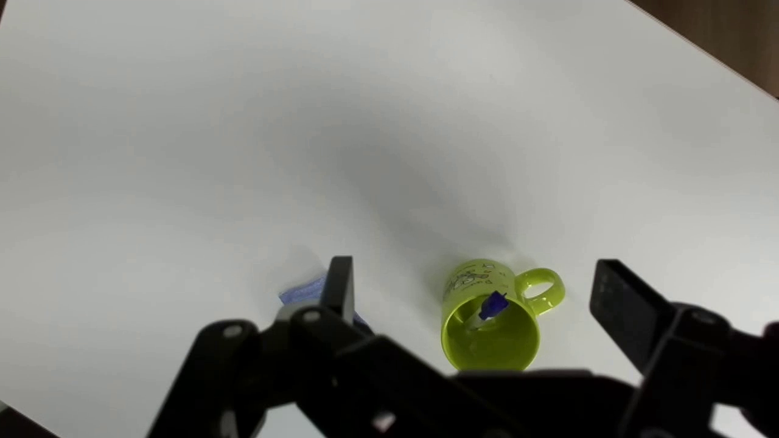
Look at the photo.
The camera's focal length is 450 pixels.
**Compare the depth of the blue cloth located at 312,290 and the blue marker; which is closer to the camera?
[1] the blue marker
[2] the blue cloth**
[1] the blue marker

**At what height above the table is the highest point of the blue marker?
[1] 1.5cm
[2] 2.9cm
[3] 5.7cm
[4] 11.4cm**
[4] 11.4cm

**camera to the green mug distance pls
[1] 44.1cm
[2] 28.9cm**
[1] 44.1cm

